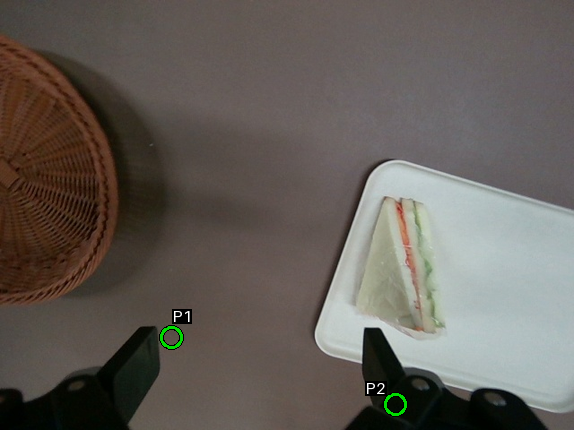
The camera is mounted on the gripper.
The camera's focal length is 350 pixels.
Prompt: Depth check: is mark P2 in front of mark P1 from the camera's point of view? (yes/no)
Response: Yes.

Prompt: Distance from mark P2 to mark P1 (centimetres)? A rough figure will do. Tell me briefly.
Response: About 43 centimetres, straight-line.

